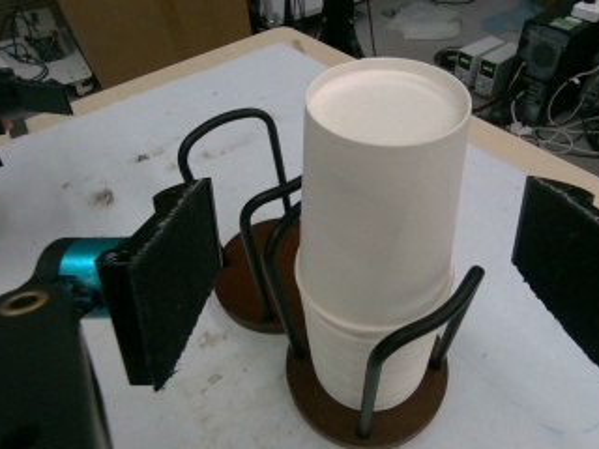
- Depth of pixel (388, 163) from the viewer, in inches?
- 4.6 inches.
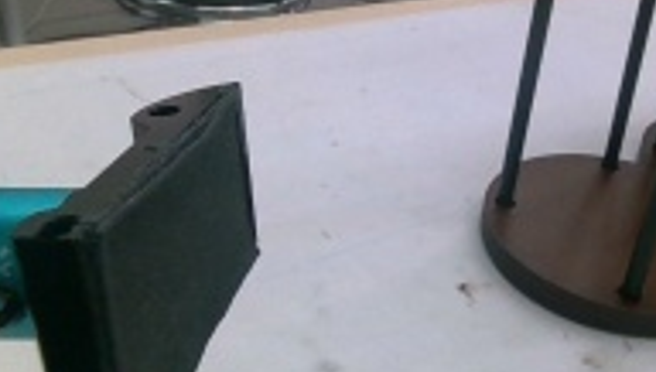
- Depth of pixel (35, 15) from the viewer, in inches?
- 84.9 inches.
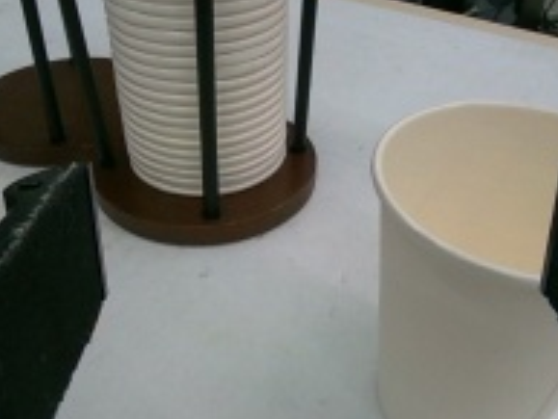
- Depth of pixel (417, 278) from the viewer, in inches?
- 5.9 inches.
